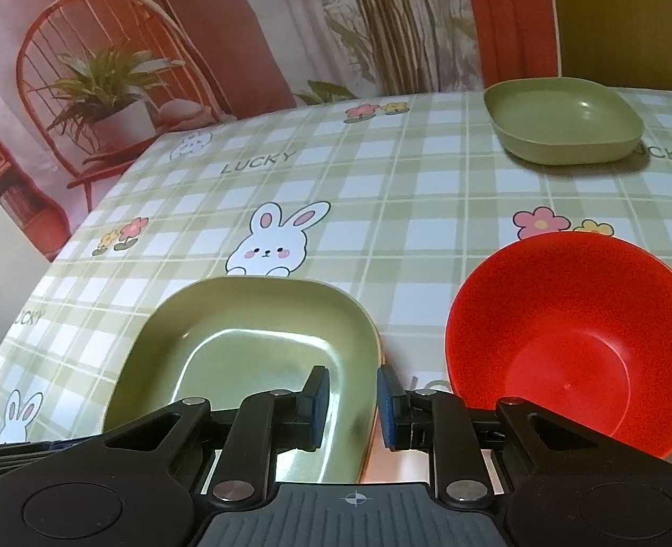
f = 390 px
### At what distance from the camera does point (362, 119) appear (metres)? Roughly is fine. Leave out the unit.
0.44

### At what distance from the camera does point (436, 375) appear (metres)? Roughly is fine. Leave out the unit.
0.21

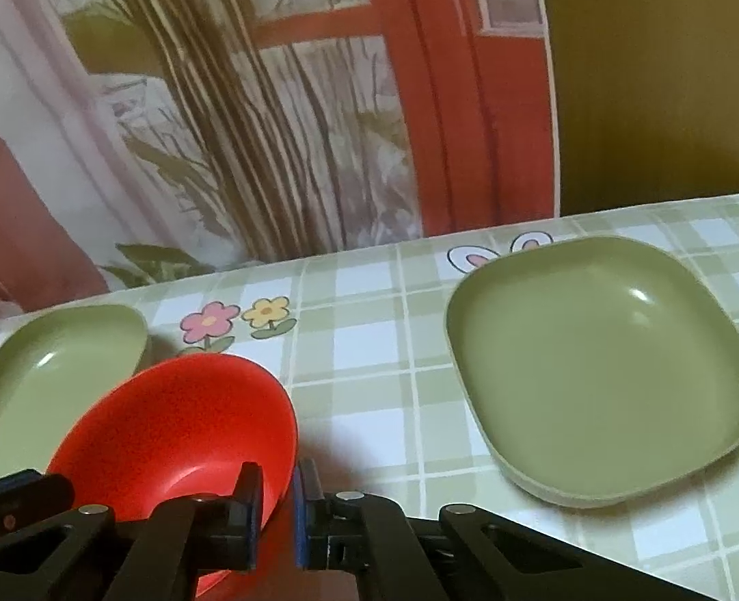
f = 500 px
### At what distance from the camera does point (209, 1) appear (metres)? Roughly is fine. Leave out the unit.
0.26

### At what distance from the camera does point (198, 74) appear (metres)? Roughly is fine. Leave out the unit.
0.30

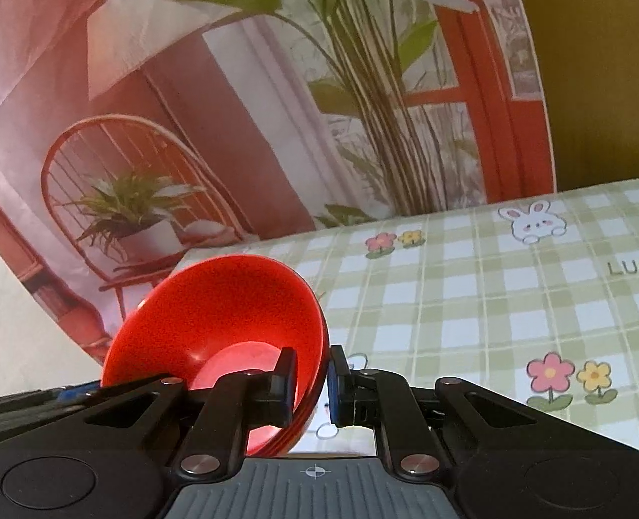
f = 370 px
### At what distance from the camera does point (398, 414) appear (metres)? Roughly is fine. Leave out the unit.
0.07

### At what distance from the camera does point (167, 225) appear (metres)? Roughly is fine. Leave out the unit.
0.68

